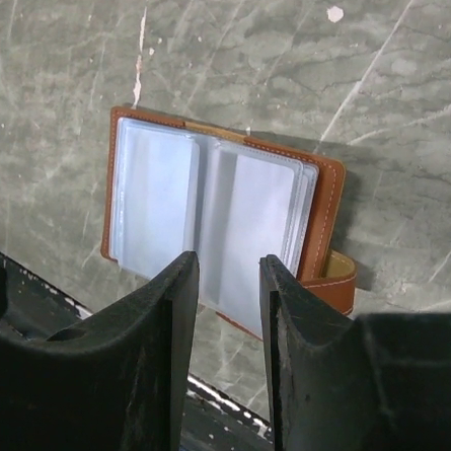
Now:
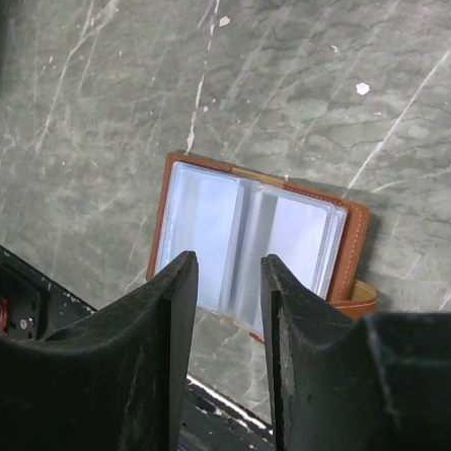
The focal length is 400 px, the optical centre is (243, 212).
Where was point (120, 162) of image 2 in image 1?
[62, 121]
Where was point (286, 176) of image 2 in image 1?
[248, 130]
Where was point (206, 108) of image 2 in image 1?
[152, 51]
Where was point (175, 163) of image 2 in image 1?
[121, 120]
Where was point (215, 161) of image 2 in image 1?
[166, 115]
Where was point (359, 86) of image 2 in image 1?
[330, 11]
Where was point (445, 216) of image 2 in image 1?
[437, 171]
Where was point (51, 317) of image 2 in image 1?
[10, 296]
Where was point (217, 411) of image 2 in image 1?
[188, 393]
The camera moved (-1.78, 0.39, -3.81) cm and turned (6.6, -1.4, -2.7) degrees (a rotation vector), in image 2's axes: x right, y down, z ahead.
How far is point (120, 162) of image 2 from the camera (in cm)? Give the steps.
Same point in image 1: (62, 121)
Lens distortion: small
Corrected for the turn = (62, 121) rotated by (-6.6, 1.4, 2.7) degrees = (80, 161)
Shift in x = 80 − 120 = -40 px
Pixels from centre = 80 − 243 = -163 px
Depth = (focal length × move right − pixels from centre × move ahead) ÷ shift = (400 × (-1.78) − (-163) × (-3.81)) ÷ (-40) = (-712 − 621.03) ÷ (-40) = -1333.03 ÷ (-40) = 33.3 cm
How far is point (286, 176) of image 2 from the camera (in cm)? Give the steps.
Same point in image 1: (248, 130)
Lens distortion: small
Corrected for the turn = (248, 130) rotated by (-6.6, 1.4, 2.7) degrees = (260, 178)
Shift in x = 260 − 286 = -26 px
Pixels from centre = 260 − 243 = 17 px
Depth = (focal length × move right − pixels from centre × move ahead) ÷ shift = (400 × (-1.78) − 17 × (-3.81)) ÷ (-26) = (-712 − (-64.77)) ÷ (-26) = -647.23 ÷ (-26) = 24.9 cm
